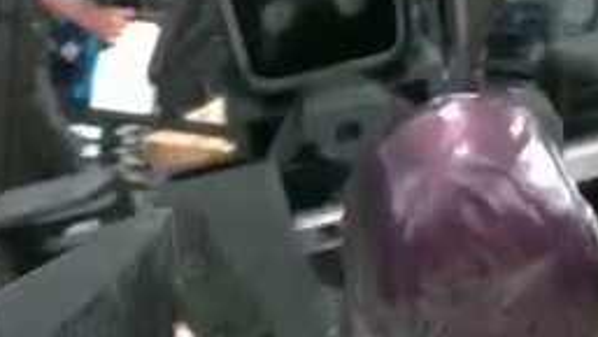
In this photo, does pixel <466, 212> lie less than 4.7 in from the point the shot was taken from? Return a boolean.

True

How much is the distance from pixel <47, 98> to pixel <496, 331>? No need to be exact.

~23 in.

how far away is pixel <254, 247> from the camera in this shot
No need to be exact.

~6 in.

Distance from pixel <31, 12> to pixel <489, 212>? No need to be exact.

~23 in.

